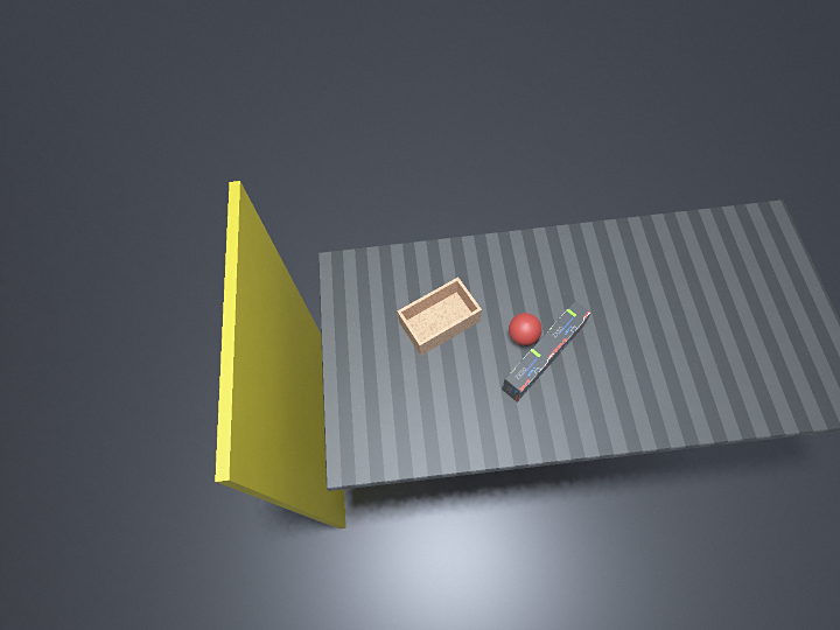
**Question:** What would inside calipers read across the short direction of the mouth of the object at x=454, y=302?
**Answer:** About 7.6 centimetres

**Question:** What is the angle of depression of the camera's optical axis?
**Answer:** About 65 deg

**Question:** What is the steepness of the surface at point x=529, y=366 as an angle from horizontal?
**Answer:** About 0 deg

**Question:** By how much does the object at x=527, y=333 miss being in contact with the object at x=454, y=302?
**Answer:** About 6.0 centimetres

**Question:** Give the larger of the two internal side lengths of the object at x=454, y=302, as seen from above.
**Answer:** About 13.4 centimetres

